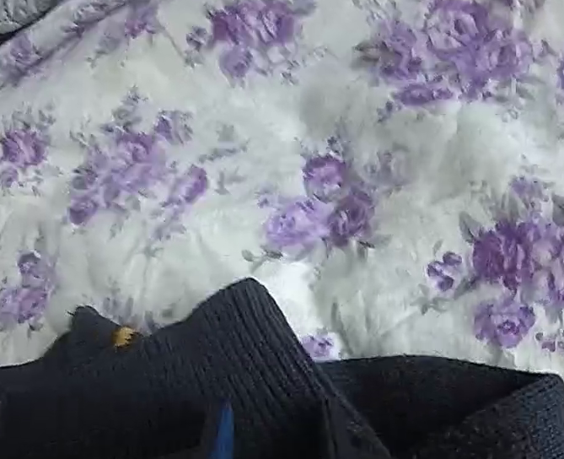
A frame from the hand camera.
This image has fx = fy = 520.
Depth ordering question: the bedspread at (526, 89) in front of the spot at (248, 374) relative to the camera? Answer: no
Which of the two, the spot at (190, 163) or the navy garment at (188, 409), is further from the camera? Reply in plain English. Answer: Of the spot at (190, 163) and the navy garment at (188, 409), the one with the larger depth is the spot at (190, 163).
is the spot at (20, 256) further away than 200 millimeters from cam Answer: yes
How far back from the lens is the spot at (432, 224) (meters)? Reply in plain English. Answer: From the lens, the spot at (432, 224) is about 0.153 meters away.
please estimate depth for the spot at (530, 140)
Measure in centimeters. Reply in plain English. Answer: The spot at (530, 140) has a depth from the camera of 14.7 centimeters.
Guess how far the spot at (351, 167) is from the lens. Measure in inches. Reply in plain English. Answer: The spot at (351, 167) appears at a camera distance of 7.1 inches.
